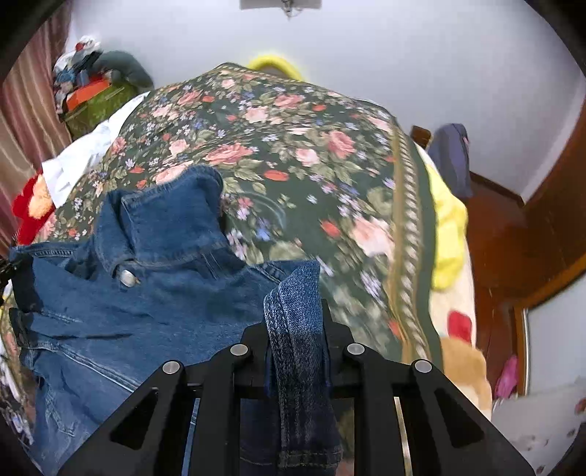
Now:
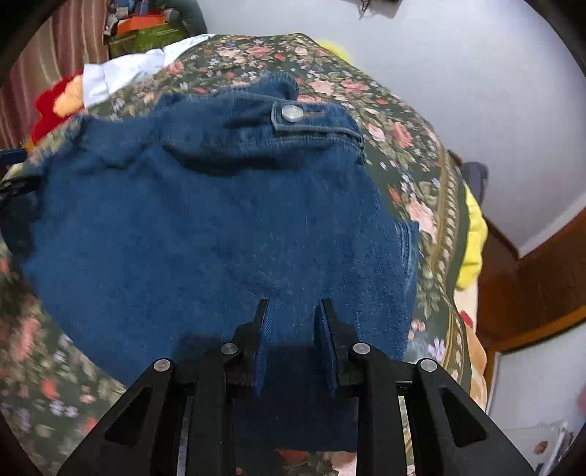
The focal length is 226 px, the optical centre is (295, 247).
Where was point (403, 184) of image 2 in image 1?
[342, 208]
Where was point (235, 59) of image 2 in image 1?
[169, 117]
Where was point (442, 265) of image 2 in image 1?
[408, 281]
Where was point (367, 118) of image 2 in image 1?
[294, 143]
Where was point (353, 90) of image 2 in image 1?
[288, 107]
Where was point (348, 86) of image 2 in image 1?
[282, 104]
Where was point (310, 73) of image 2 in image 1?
[241, 105]
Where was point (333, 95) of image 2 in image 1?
[268, 120]
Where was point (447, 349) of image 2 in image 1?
hidden
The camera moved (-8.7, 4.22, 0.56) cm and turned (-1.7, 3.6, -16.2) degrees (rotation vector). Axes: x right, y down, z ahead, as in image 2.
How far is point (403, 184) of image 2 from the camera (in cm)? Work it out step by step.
Same point in image 1: (342, 208)
Lens distortion: too large to triangulate
Depth ≈ 25.8 cm
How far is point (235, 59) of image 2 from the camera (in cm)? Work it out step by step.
Same point in image 1: (169, 117)
Lens distortion: too large to triangulate
Depth ≈ 37.8 cm
